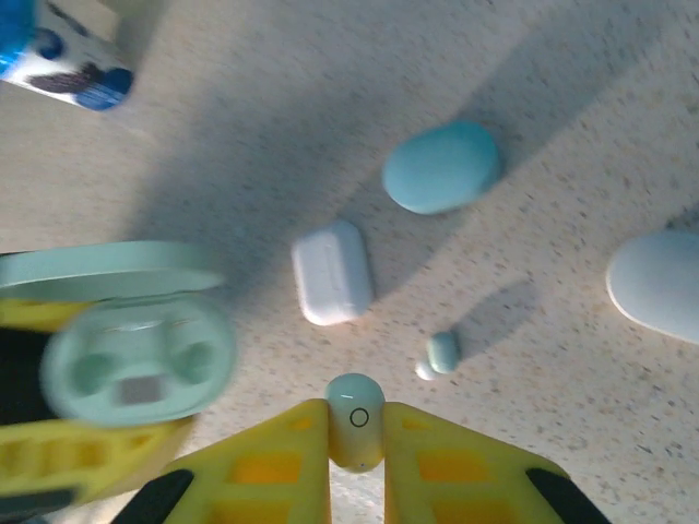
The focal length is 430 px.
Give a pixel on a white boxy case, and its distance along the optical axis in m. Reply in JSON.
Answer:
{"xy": [332, 274], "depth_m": 0.242}

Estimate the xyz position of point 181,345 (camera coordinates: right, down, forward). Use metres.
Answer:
(-0.054, 0.025, 0.137)

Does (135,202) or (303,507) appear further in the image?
(135,202)

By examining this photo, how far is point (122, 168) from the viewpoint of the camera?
0.387 meters

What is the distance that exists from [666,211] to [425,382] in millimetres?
141

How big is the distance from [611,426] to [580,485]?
0.030m

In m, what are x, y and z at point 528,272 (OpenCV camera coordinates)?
(0.089, 0.003, 0.214)

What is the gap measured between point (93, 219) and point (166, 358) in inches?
13.04

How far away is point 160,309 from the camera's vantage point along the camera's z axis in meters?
0.137

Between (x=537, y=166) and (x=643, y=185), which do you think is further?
(x=537, y=166)

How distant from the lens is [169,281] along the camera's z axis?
130 millimetres

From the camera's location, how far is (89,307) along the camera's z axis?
140 mm

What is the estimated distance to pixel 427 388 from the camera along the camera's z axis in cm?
23.1

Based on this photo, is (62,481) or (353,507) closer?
(62,481)

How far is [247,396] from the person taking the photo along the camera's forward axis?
0.287m

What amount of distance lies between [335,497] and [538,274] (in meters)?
0.169

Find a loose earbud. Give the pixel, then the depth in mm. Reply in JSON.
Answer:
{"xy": [440, 355], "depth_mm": 217}

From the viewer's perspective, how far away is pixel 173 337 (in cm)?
13.7

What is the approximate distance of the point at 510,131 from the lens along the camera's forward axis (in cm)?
22.8
